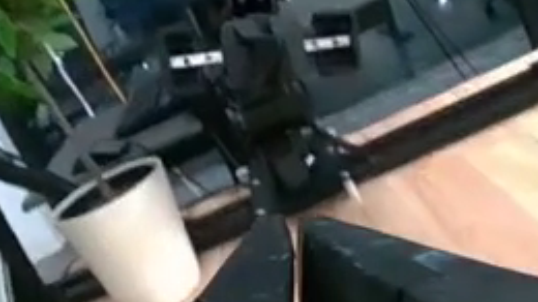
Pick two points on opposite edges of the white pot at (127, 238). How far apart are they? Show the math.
Actual size ≈ 11.1 cm
Opposite edges: (90, 268), (181, 215)
Size in pixels = √((181 - 90)² + (268 - 215)²) = 105 px
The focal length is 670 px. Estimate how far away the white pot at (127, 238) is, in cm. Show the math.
Distance from the camera = focal length · actual size / size in pixels = 670 · 11.1 / 105 = 70.8 cm
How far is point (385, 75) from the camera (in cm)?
391.8
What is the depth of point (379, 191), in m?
0.751
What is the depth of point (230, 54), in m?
0.620
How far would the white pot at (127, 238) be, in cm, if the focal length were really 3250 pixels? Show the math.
Distance from the camera = focal length · actual size / size in pixels = 3250 · 11.1 / 105 = 343.6 cm
